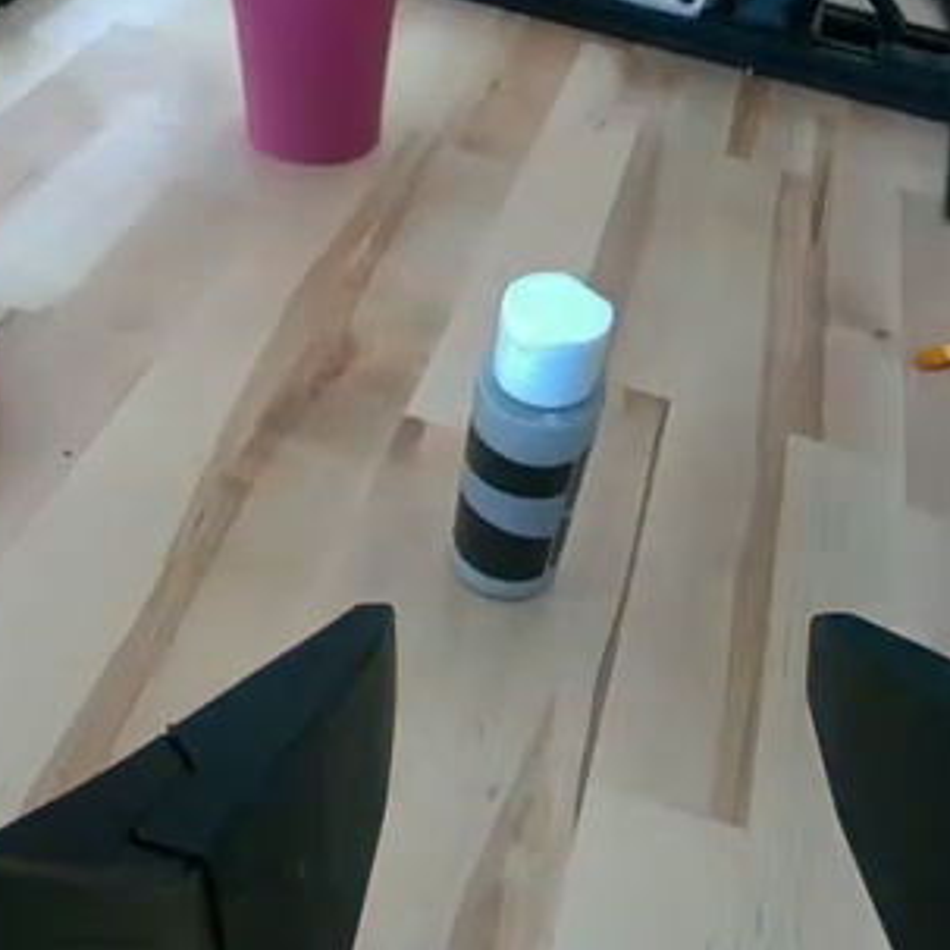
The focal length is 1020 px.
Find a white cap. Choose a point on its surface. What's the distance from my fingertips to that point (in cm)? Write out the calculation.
Where the fingertips would meet: at (608, 651), depth ~ 11.0 cm
White cap: at (553, 340), depth ~ 23.5 cm
Ahead = object depth - fingertip depth = 23.5 - 11.0 = 12.5 cm
Right of the fingertips ~ -0.1 cm
Down from the fingertips ~ -5.0 cm
Distance = sqrt(ahead**2 + right**2 + down**2) = sqrt(12.5**2 + (-0.1)**2 + (-5.0)**2) = 13.5 cm
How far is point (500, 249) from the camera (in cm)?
41.7
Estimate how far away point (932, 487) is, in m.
0.36
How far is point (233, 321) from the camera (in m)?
0.37
